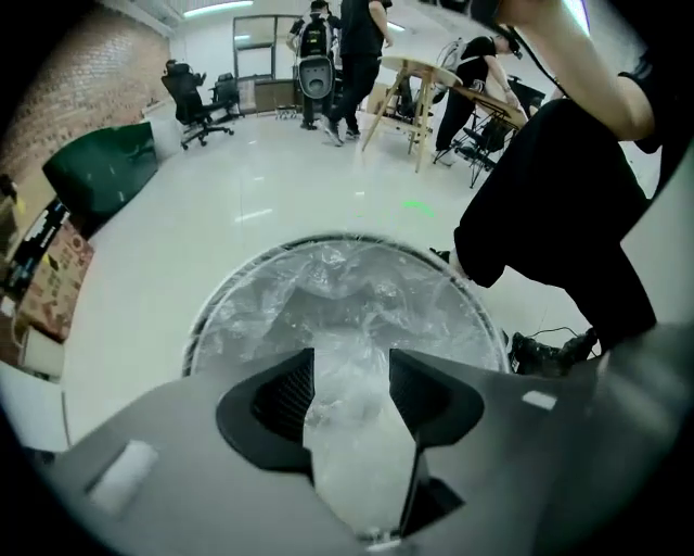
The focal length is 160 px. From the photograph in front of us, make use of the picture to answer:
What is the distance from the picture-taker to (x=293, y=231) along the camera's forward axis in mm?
553

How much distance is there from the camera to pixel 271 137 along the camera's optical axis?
4.156ft

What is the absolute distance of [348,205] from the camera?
0.672 m

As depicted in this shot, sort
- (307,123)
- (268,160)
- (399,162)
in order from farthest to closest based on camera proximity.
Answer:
(307,123) > (399,162) > (268,160)

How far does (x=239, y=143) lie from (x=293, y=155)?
0.821 meters

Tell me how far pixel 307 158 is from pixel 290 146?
1.189 ft

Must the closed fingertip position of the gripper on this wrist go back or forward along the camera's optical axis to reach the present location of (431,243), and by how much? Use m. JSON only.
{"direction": "forward", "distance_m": 0.499}

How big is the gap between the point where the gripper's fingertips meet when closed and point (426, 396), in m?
0.059

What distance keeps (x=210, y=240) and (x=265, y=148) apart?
3.517 ft

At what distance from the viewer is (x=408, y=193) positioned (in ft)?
2.672

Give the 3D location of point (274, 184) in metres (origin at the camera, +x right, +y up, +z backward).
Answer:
(-0.382, 0.450, -0.725)

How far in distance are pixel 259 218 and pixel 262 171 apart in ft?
1.582

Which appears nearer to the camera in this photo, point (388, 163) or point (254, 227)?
point (254, 227)

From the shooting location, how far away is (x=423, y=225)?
0.670 meters

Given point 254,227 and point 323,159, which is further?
point 323,159

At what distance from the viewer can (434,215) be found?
0.731 m

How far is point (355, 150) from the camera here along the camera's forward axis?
3.742ft

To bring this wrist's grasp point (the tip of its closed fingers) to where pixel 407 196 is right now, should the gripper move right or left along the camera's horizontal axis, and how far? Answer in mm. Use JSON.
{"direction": "right", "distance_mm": 292}

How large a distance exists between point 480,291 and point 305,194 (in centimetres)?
82.8

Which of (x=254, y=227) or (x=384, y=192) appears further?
(x=384, y=192)

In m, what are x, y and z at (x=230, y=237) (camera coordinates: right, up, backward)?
(-0.436, 0.130, -0.509)

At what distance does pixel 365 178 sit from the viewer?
0.847m

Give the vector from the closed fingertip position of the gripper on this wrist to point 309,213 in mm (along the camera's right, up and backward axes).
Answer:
(-170, 290, -507)

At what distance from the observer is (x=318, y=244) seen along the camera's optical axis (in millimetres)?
149

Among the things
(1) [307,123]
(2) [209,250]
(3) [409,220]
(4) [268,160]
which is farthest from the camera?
(1) [307,123]

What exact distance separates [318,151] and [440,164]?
1.162 m

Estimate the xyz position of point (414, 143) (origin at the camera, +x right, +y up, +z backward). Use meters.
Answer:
(0.647, 1.303, -1.336)
